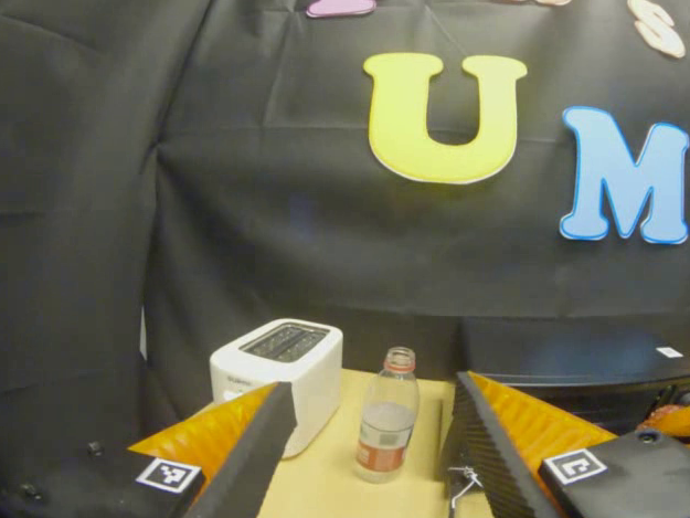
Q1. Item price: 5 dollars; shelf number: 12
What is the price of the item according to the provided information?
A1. The price of the item is 5 dollars.

Q2. Which is the more distant of the point at <137, 256> and the white toaster at <279, 373>? Tell me briefly.
A2. Probably the point at <137, 256>.

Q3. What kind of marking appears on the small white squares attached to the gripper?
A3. Black-and-white square fiducial pattern

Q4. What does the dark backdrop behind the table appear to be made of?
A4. Black fabric

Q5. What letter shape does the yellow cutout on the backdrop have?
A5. The letter U

